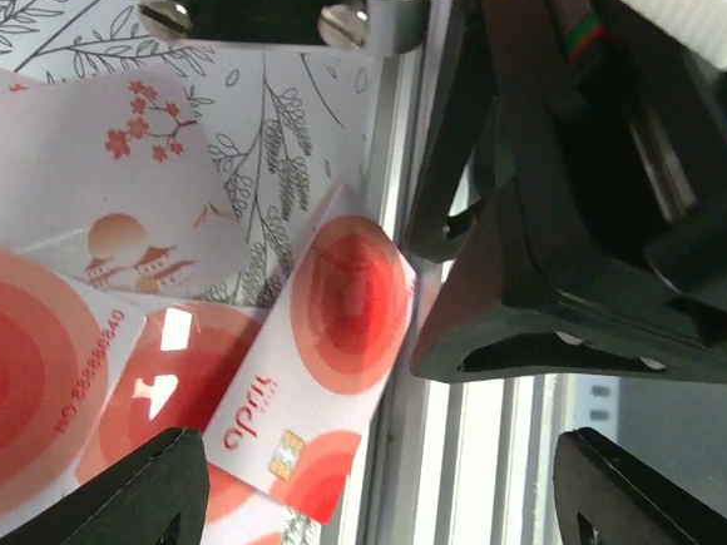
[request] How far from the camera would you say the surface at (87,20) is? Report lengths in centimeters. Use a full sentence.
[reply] The distance between the lens and the surface at (87,20) is 12.0 centimetres.
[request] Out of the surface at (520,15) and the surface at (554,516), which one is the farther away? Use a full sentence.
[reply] When the surface at (520,15) and the surface at (554,516) are compared by camera distance, the farther is the surface at (554,516).
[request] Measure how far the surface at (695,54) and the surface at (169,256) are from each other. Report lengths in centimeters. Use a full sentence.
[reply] Measured point to point, the surface at (695,54) and the surface at (169,256) are 11.0 centimetres apart.
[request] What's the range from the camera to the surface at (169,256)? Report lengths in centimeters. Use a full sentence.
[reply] The surface at (169,256) has a depth from the camera of 12.9 centimetres.
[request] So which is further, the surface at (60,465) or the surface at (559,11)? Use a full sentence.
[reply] Of the surface at (60,465) and the surface at (559,11), the more remote from the camera is the surface at (60,465).
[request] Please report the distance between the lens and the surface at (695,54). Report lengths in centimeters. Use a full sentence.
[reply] The surface at (695,54) has a depth from the camera of 6.5 centimetres.
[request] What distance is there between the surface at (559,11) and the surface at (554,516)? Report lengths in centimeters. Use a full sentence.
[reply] The surface at (559,11) and the surface at (554,516) sit about 20.0 centimetres from each other.
